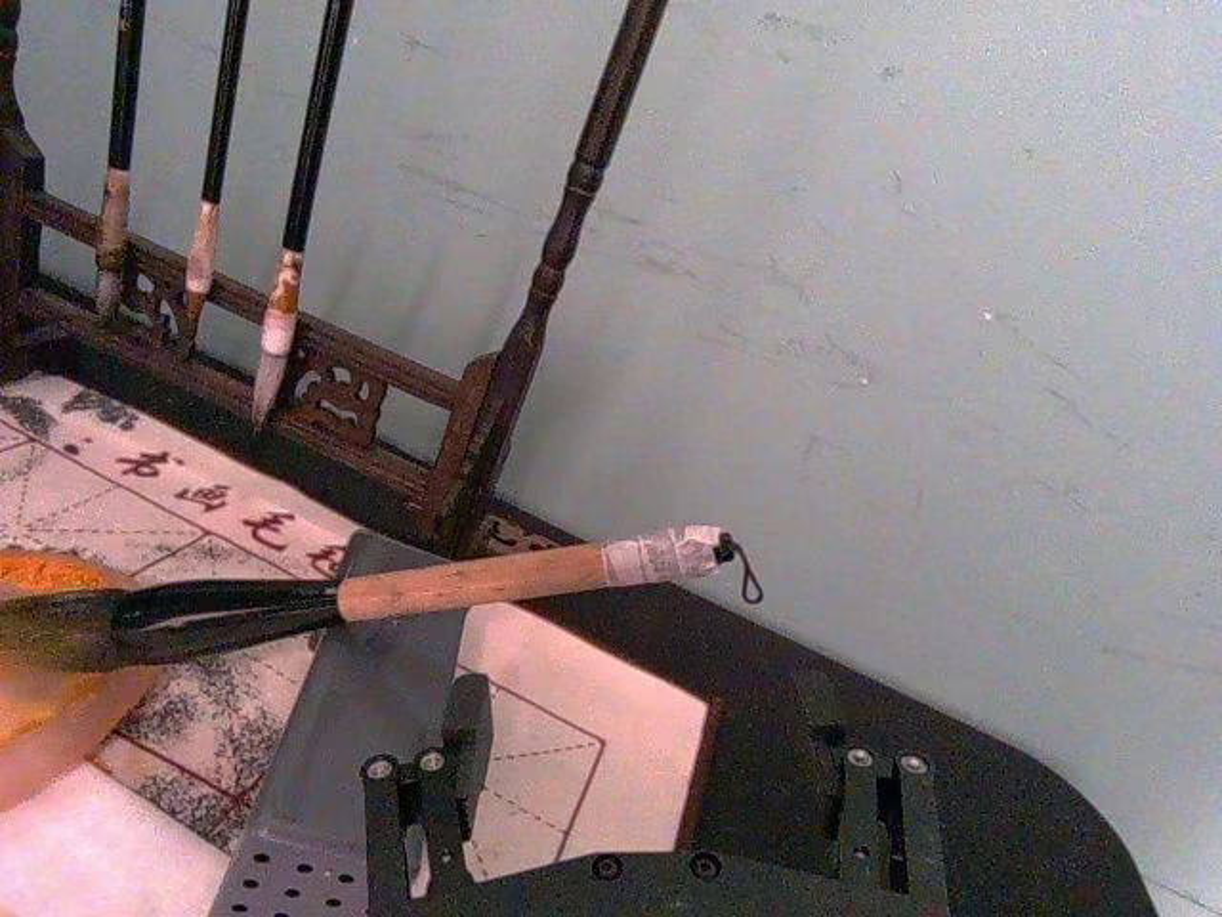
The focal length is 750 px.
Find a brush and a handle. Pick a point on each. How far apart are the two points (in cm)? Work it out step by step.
Brush: pixel (281, 304), depth: about 30.5 cm
Handle: pixel (669, 554), depth: about 20.9 cm
Offset in the image plane: about 17.4 cm
Depth offset = 30.5 - 20.9 = 9.6 cm
Straight-line distance = sqrt(offset in the image plane^2 + depth offset^2) = sqrt(17.4^2 + 9.6^2) = 19.9 cm
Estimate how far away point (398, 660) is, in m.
0.232
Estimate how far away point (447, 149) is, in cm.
40.2
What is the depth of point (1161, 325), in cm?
33.8
